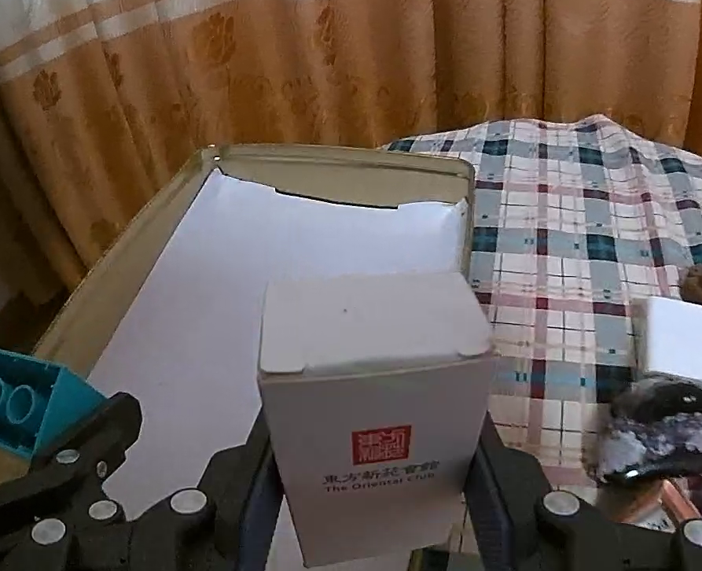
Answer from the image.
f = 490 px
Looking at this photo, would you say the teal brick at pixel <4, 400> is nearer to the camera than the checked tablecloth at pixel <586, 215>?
Yes
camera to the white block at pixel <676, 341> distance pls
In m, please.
The white block at pixel <676, 341> sits about 0.204 m away.
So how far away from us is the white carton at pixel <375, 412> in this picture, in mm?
Approximately 83 mm.
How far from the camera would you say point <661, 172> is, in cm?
Estimated at 32.6 cm.
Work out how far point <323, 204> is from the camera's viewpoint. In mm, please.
Estimated at 337 mm.
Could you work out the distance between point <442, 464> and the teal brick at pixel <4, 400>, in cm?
That's roughly 13.4 cm.
